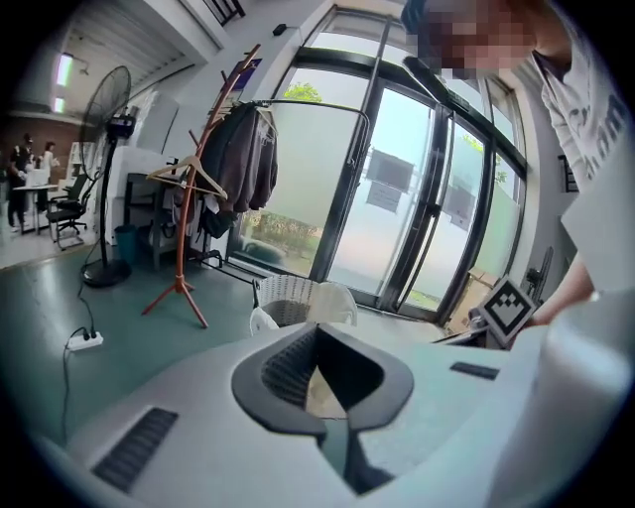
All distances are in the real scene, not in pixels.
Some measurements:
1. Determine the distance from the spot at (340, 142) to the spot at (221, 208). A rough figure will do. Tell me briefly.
approx 1.20 m
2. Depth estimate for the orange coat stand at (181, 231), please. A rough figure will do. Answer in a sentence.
I'd say 0.60 m.
